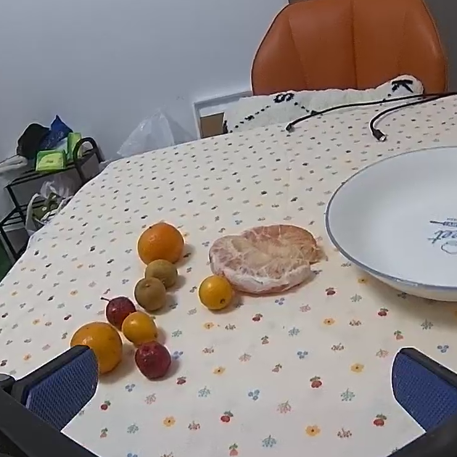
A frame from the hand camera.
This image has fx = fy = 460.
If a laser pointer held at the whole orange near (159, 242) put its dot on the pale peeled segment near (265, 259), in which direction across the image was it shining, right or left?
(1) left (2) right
(2) right
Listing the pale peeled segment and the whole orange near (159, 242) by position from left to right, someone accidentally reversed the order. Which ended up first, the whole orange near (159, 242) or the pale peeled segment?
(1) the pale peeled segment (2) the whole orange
(1) the pale peeled segment
